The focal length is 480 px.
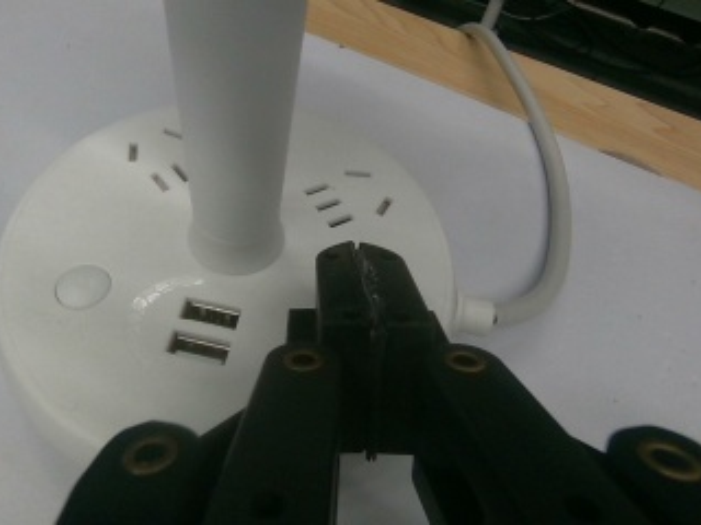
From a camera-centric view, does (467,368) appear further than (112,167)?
No

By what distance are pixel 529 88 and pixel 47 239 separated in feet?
0.711

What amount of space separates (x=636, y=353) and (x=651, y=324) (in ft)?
0.050

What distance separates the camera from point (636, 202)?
0.687ft

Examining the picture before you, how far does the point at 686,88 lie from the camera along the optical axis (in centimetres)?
180.8

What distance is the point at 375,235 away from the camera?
0.130 meters

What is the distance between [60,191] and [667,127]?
0.314 m

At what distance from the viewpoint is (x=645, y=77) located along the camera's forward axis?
1805mm

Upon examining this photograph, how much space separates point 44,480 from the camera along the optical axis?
0.350 feet

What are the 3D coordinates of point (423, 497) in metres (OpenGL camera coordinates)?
(0.011, -0.036, -0.075)

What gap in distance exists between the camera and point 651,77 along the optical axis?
1.812 m

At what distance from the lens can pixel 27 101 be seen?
17.7cm

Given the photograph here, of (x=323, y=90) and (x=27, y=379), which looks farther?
(x=323, y=90)

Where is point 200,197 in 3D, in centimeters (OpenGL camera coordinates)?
(-3.2, 1.4, -9.9)

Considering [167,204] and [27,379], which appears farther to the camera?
[167,204]

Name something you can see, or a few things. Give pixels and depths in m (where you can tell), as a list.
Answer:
- round button (82, 287): 0.105 m
- white cord (557, 191)

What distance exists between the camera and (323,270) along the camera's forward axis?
0.095m

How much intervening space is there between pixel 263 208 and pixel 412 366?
0.048 m
